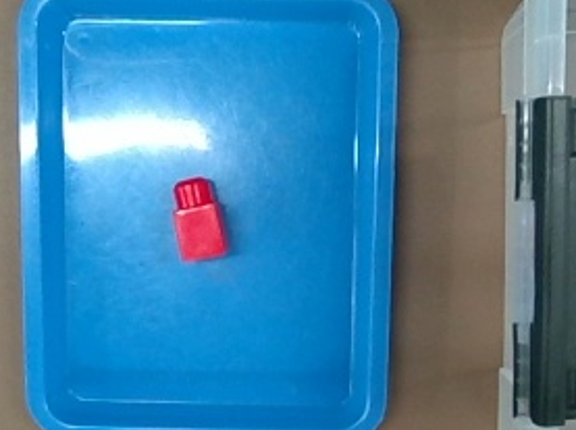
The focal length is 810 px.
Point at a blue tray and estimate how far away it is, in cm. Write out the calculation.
Location: (254, 86)
Endpoints: (23, 207), (391, 216)
Size in pixels = √((391 − 23)² + (216 − 207)²) = 368 px
Actual size ≈ 26.4 cm
Distance = focal length × actual size / size in pixels = 810 × 26.4 / 368 = 58.1 cm
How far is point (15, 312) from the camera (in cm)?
61.0
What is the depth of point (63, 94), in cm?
58.5
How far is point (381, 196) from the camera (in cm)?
57.9
